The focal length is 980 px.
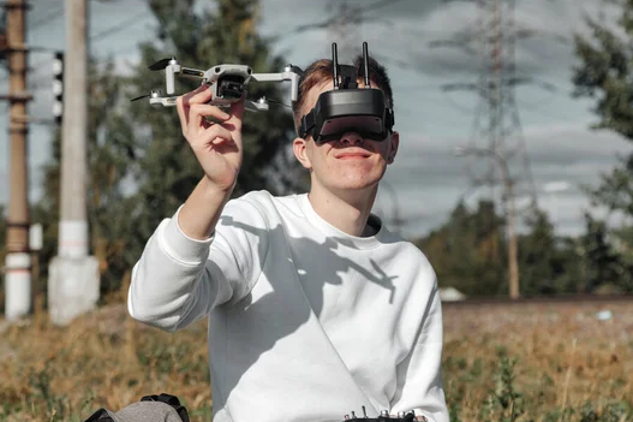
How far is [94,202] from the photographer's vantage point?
27895 mm

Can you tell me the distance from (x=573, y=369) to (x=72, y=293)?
22.6ft

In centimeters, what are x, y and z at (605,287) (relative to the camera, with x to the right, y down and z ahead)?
(874, 232, 2937)

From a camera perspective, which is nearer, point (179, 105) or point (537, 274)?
point (179, 105)

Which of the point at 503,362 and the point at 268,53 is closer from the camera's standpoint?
the point at 503,362

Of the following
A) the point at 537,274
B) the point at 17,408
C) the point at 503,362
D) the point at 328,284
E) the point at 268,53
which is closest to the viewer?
the point at 328,284

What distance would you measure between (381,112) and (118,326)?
310 inches

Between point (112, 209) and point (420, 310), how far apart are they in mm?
22982

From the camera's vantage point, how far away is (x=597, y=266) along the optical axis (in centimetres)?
2423

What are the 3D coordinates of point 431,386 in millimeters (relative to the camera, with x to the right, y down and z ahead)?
(338, 514, 2860)

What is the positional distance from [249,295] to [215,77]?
25.5 inches

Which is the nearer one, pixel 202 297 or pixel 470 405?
pixel 202 297

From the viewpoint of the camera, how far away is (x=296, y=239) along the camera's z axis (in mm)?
2712

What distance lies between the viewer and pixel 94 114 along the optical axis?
115ft

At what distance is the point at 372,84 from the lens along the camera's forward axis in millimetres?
2777

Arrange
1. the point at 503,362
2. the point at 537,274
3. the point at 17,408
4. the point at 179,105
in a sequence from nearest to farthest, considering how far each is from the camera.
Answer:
the point at 179,105, the point at 503,362, the point at 17,408, the point at 537,274

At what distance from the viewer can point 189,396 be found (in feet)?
18.9

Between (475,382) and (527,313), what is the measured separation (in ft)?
18.5

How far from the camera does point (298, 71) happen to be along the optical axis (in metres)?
2.51

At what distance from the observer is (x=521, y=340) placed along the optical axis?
8.56m

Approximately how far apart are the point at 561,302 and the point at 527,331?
13.0ft

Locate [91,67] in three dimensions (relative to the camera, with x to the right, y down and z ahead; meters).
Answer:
(-8.28, -5.27, 36.04)

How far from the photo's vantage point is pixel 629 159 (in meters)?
22.9
